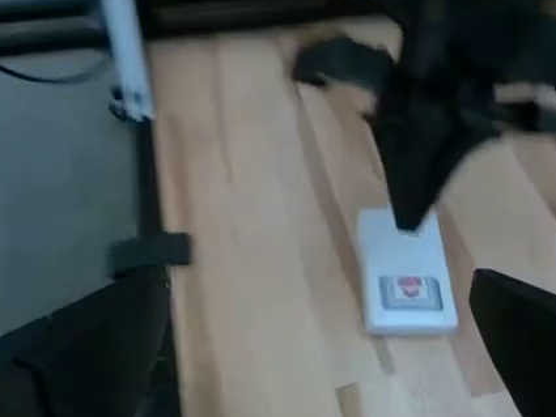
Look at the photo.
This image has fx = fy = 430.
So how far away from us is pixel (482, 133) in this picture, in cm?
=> 24.0 centimeters
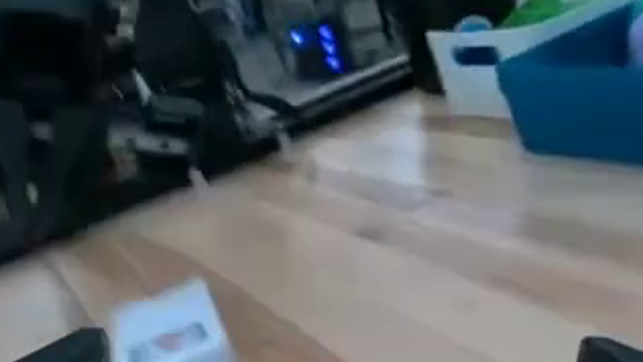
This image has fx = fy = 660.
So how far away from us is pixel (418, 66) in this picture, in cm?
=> 77.0 centimeters
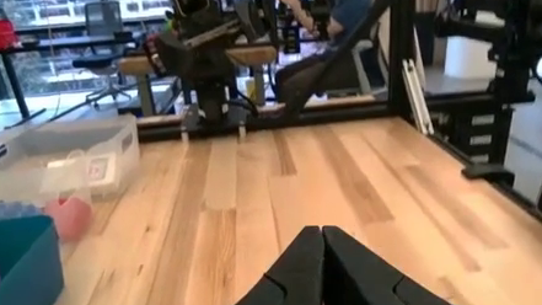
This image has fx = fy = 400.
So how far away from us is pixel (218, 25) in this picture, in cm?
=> 58.5 centimeters
